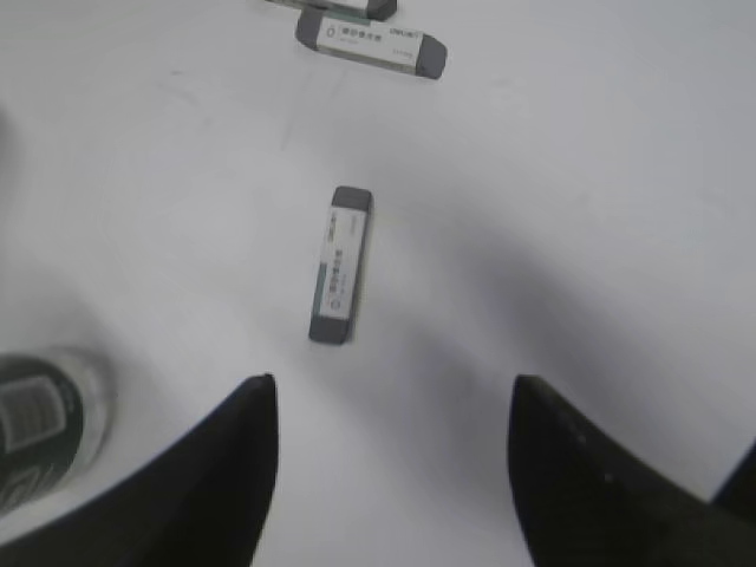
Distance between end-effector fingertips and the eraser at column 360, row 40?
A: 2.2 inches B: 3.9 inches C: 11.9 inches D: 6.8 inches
D
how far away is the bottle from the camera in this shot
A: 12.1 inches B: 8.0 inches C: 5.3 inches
B
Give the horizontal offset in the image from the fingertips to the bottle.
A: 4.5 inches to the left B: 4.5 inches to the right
A
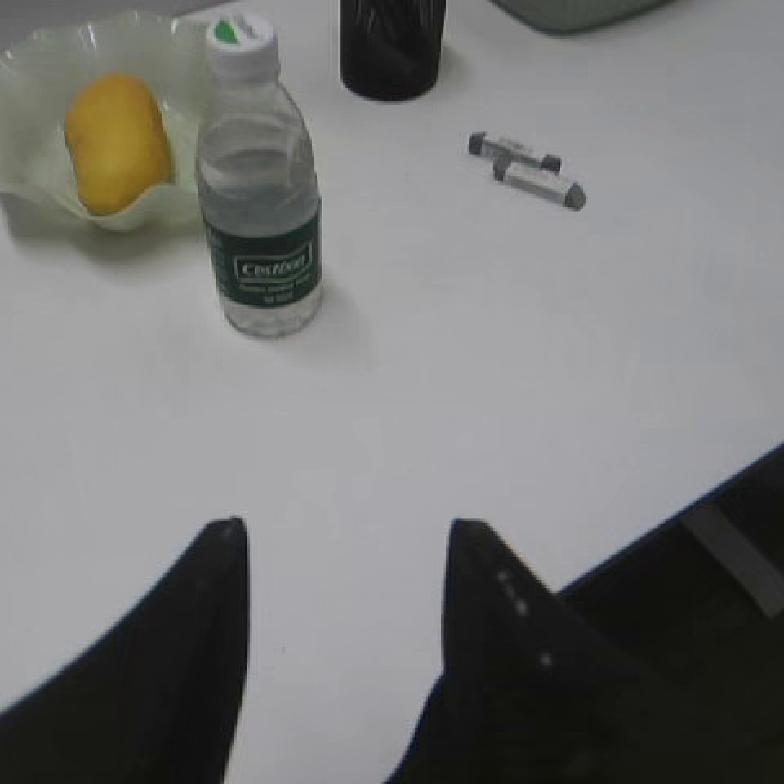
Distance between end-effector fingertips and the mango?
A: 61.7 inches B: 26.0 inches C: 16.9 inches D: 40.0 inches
C
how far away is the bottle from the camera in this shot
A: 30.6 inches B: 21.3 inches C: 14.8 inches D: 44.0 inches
C
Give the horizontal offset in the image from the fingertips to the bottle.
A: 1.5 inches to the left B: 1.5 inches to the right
A
